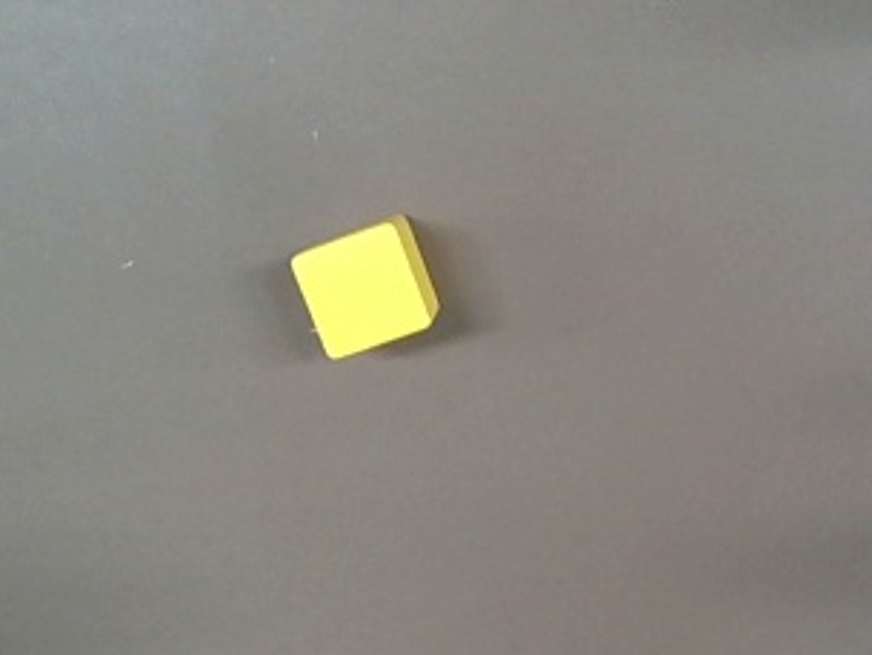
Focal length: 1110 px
Question: will need to grip the block, how wide is it
Answer: 57 millimetres.

